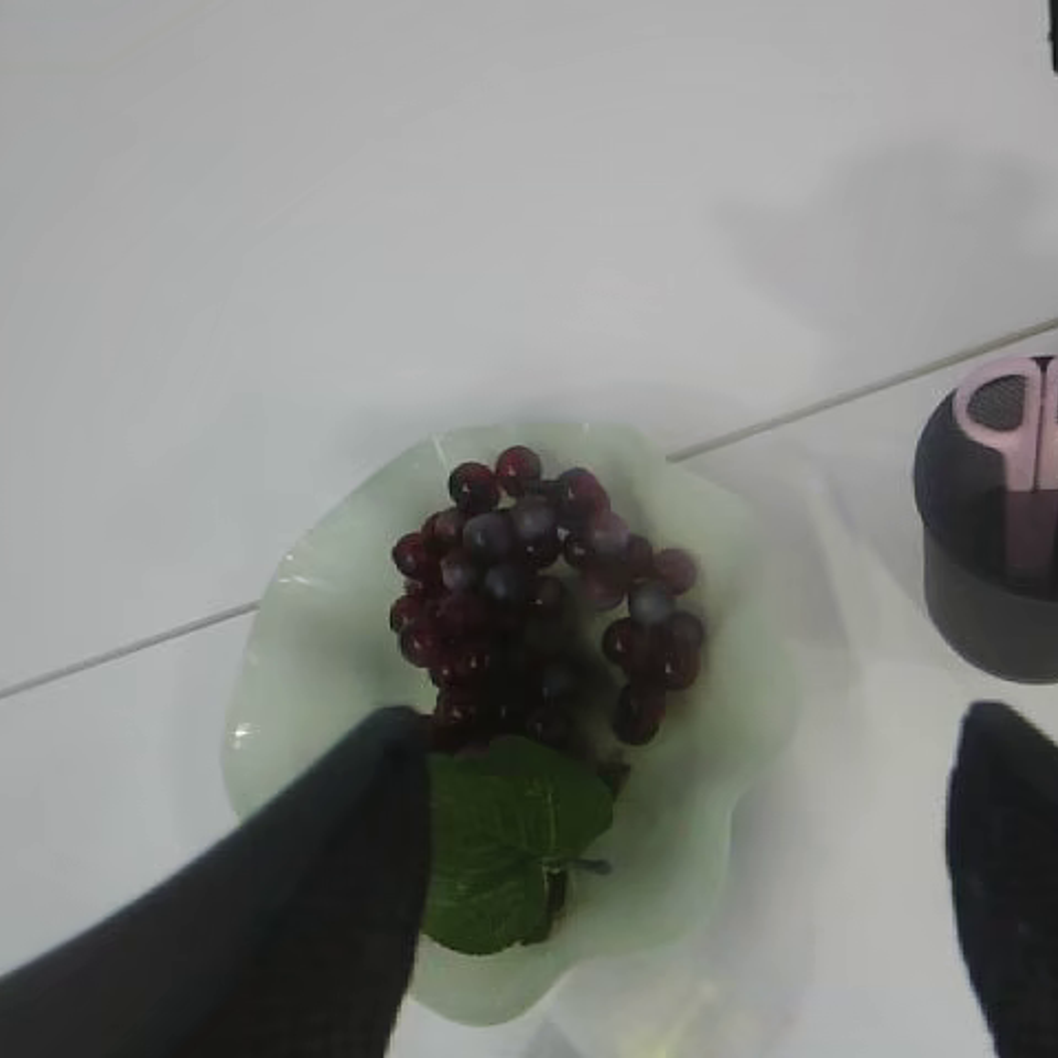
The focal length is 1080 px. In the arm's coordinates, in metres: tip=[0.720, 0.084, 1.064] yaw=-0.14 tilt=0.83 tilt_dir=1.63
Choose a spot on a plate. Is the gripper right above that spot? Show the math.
Plate: at (724, 728)
Where the gripper would land: (849, 941)
Gap right in the picture ~ -0.039 m
Gap up in the picture ~ 0.071 m
Picture right, in the arm's axes = (cos(yaw), sin(yaw)) = (cos(-0.14), sin(-0.14)) = (0.990, -0.140)
Picture up, in the arm's axes = (-sin(yaw), cos(yaw)) = (0.140, 0.990)
Move = gap right * picture right + gap up * picture up = -0.039 * (0.990, -0.140) + 0.071 * (0.140, 0.990) = (-0.029, 0.076) m
Goal = tip + move = (0.720, 0.084) + (-0.029, 0.076) = (0.691, 0.160) m
Length of the move = sqrt((-0.029)**2 + 0.076**2) = 0.081 m
Lined up (within 0.02 m)? 0.081 >= 0.02, so no
